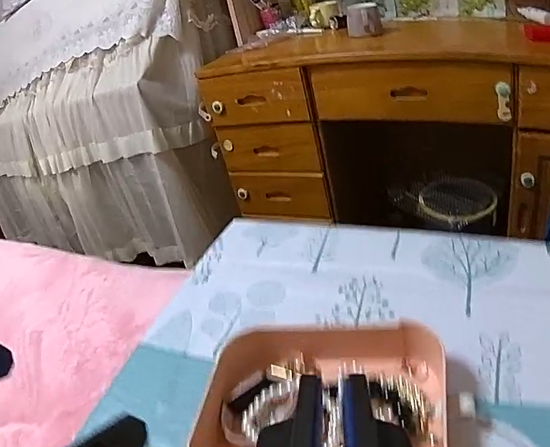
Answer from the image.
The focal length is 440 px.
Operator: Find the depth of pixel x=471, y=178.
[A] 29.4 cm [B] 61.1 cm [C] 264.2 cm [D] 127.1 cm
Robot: D
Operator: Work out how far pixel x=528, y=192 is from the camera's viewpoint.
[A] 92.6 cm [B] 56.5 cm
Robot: A
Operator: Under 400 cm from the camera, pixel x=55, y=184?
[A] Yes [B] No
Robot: A
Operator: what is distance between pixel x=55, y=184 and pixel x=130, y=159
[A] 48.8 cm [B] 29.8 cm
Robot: A
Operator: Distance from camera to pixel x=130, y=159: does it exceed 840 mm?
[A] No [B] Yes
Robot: B
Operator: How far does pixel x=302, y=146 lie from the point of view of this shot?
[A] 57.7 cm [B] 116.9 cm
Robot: B
